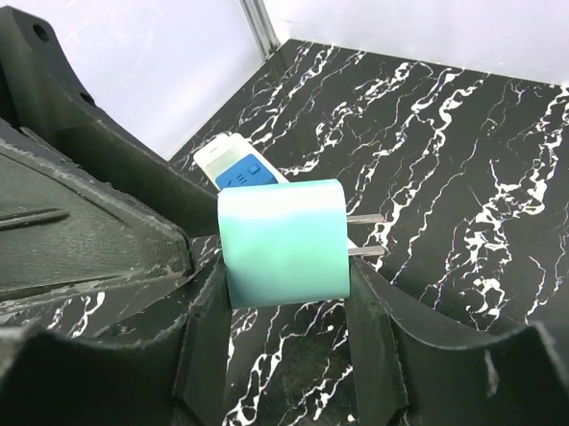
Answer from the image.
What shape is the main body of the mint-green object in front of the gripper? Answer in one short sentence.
It is roughly a cube with rounded edges.
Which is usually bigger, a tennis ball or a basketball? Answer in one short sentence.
A basketball is bigger than a tennis ball.
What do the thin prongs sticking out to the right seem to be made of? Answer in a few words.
Shiny metal
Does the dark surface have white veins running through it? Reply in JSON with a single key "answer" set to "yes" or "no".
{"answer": "yes"}
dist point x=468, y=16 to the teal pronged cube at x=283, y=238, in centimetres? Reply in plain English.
They're about 54.1 cm apart.
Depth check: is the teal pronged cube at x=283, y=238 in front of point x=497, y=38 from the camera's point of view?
yes
